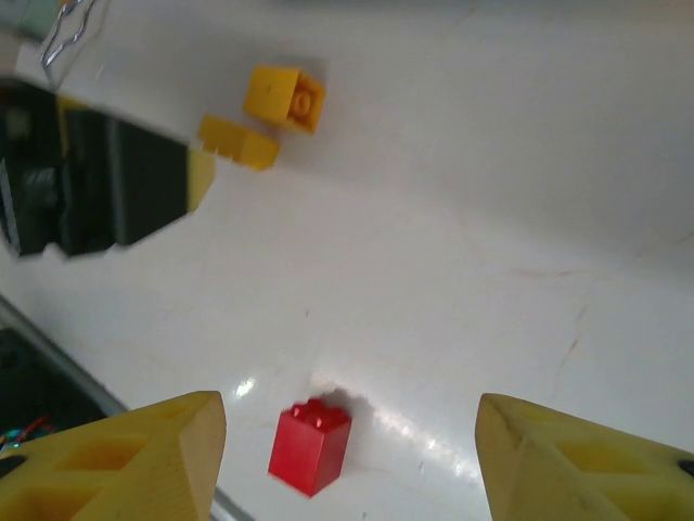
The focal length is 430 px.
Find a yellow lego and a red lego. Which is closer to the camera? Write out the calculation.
Yellow lego: pixel (283, 97), depth ≈ 26.2 cm
Red lego: pixel (311, 436), depth ≈ 23.4 cm
Depths: 23.4 < 26.2
Closer: red lego
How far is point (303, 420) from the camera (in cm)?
24.0
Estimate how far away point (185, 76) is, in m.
0.36
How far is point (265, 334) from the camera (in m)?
0.29
